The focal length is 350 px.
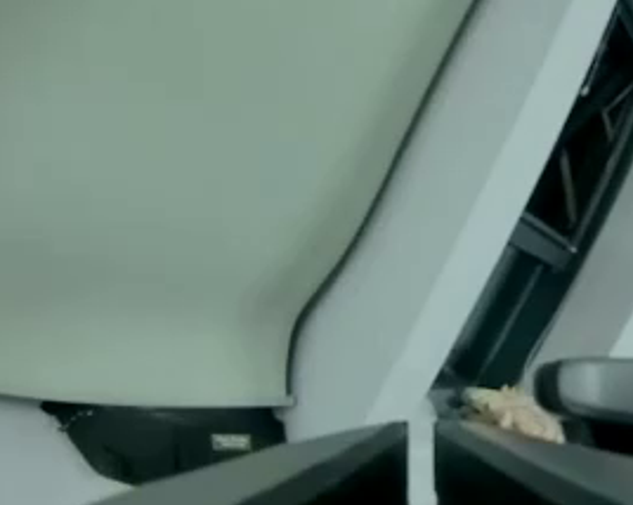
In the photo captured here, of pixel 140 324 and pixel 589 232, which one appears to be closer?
pixel 140 324

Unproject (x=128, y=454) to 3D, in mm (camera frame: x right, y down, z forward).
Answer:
(-286, 289, 477)

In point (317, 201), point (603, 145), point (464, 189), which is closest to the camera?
point (464, 189)

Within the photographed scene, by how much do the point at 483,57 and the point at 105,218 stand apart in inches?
22.10

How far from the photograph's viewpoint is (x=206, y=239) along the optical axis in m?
0.488

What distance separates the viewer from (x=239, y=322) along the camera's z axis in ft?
1.865

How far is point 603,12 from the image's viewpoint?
34.7 cm

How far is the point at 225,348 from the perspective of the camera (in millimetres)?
567

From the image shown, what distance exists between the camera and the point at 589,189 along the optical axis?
934 millimetres

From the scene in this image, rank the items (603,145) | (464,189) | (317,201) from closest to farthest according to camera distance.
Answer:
1. (464,189)
2. (317,201)
3. (603,145)

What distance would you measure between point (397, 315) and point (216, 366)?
0.304m

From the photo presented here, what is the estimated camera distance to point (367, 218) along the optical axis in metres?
0.603

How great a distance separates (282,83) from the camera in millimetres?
441

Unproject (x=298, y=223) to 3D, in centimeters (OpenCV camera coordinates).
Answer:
(-2.7, -4.5, 54.6)

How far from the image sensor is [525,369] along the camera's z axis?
1025 mm

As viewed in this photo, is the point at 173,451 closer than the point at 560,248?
Yes

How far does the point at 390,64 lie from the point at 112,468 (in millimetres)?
712

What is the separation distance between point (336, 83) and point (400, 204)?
0.663 feet

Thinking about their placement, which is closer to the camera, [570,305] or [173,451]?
[173,451]

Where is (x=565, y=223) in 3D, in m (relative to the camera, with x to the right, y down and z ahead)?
(0.819, -0.100, 0.987)

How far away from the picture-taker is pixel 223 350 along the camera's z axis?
1.857 ft

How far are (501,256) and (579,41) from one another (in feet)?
3.218

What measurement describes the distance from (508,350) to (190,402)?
102.5cm
